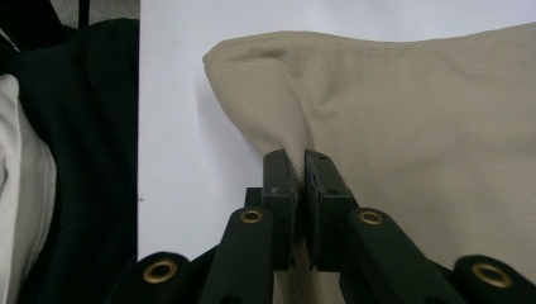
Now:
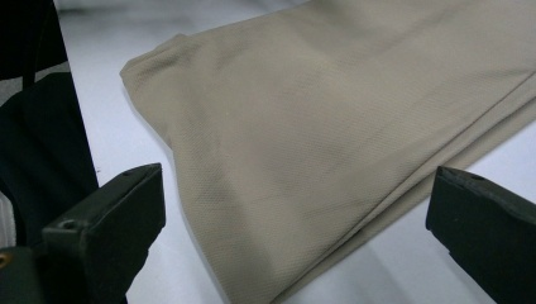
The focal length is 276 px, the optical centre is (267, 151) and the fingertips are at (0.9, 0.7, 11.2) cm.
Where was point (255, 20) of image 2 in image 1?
[392, 46]
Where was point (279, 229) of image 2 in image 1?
out of view
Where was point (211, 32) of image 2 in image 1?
[334, 39]
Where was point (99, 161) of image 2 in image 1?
[145, 186]
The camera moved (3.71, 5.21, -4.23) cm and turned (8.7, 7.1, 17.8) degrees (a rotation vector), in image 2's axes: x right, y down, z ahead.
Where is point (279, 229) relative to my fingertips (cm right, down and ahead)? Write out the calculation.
Match in image 1: out of view, so can't triangulate
Depth ≈ 13.0 cm
Right of the camera = (x − centre x) × depth ÷ focal length = (279 − 267) × 13.0 ÷ 276 = 0.6 cm
Down from the camera = (y − centre y) × depth ÷ focal length = (229 − 151) × 13.0 ÷ 276 = 3.7 cm
Offset = (right, down, depth) − fingertips = (0.6, 3.7, 13.0) − (0.9, 0.7, 11.2) = (-0.3, 3.0, 1.8) cm
Would closing now pinch that exact spot? no
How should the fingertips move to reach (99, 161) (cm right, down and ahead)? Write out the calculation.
Match in image 1: (145, 186)
Lens distortion: small
With the camera's turn undone = (145, 186) rotated by (-8.7, -7.1, -17.8) degrees = (121, 279)
Parallax in y = 279 − 161 = 118 px
Pixels from centre = 279 − 151 = 128 px
Depth = (focal length × move down − pixels from centre × move ahead) ÷ parallax = (276 × 5.21 − 128 × (-4.23)) ÷ 118 = (1437.96 − (-541.44)) ÷ 118 = 1979.4 ÷ 118 = 16.8 cm
Right of the camera = (x − centre x) × depth ÷ focal length = (99 − 267) × 16.8 ÷ 276 = -10.2 cm
Down from the camera = (y − centre y) × depth ÷ focal length = (161 − 151) × 16.8 ÷ 276 = 0.6 cm
Offset = (right, down, depth) − fingertips = (-10.2, 0.6, 16.8) − (0.9, 0.7, 11.2) = (-11.1, -0.1, 5.6) cm
Would closing now pinch that exact spot? no
